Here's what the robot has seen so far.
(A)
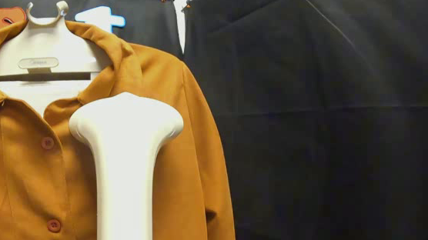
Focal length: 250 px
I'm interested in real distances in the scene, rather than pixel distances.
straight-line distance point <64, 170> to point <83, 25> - 23.4 cm.
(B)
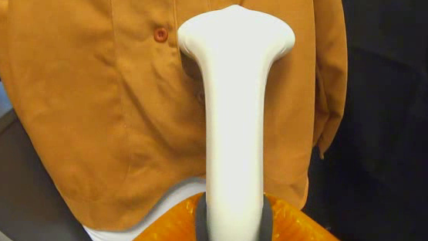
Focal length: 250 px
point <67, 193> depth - 29.1 cm.
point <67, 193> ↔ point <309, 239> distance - 31.7 cm.
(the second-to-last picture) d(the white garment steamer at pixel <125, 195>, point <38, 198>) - 15.8 cm.
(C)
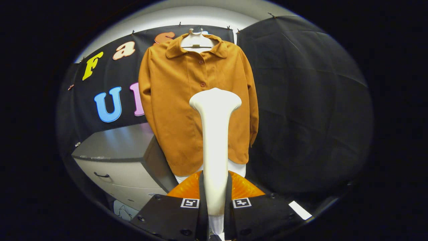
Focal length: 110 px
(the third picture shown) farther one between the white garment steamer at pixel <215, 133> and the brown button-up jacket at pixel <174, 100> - The brown button-up jacket.
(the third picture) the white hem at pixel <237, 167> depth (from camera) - 47.2 cm.
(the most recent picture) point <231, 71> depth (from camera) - 35.3 cm.
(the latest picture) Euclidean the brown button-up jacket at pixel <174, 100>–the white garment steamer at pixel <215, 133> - 26.8 cm.
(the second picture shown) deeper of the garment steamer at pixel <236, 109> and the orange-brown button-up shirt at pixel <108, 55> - The orange-brown button-up shirt.
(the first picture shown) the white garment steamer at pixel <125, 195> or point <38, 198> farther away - Point <38, 198>.
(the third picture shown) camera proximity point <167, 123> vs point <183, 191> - Point <183, 191>.
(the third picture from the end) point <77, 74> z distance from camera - 26.8 cm.
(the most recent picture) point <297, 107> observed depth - 55.0 cm.
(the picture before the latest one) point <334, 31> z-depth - 27.6 cm.
